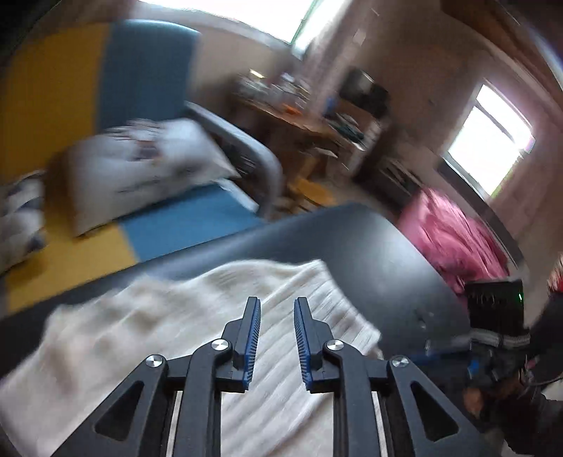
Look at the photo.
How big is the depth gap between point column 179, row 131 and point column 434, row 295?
18.6 centimeters.
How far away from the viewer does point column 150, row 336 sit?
14.8 centimeters.
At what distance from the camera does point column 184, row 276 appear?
23.6 centimeters.
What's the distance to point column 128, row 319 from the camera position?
14.8 centimeters.
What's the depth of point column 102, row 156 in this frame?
40.6 centimeters.
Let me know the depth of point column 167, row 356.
14.3 centimeters.
